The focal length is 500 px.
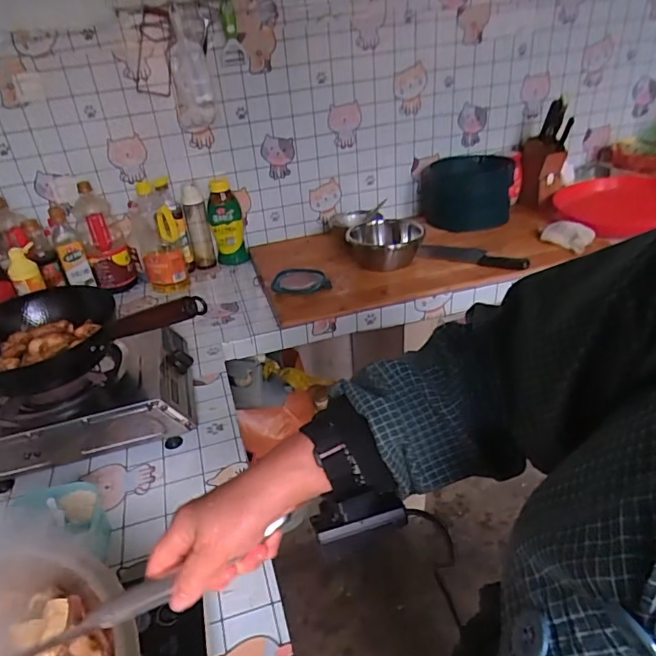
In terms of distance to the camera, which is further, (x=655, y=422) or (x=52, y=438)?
(x=52, y=438)

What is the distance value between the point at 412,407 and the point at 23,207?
52.75 inches

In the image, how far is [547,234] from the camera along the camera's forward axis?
131.3 centimetres

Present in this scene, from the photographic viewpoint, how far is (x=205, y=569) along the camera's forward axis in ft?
1.095

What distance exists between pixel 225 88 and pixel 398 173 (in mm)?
543

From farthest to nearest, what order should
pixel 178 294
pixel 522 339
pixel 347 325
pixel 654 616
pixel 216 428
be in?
1. pixel 178 294
2. pixel 347 325
3. pixel 216 428
4. pixel 522 339
5. pixel 654 616

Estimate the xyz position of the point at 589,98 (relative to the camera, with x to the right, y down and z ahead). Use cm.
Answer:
(78.3, -68.7, 156.5)

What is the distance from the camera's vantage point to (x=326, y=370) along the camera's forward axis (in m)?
1.747

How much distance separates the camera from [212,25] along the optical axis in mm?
1327

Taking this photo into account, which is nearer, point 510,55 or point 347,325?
point 347,325

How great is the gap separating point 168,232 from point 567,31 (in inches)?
48.25

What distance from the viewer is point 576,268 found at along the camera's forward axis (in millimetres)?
347

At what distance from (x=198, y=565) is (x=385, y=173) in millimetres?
1360

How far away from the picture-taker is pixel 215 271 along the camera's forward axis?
4.642 feet

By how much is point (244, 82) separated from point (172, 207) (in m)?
0.382

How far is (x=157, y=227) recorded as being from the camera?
1311mm

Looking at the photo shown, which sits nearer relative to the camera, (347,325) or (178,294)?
(347,325)

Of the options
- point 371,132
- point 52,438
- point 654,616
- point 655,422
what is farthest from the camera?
point 371,132

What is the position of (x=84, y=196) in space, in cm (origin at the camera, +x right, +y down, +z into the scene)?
(-65.0, -34.9, 131.6)

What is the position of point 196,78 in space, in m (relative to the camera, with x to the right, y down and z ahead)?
(-0.340, -0.643, 1.298)

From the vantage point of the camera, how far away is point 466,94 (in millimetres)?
1414

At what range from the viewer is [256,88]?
4.411 ft

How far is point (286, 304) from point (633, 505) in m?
0.982
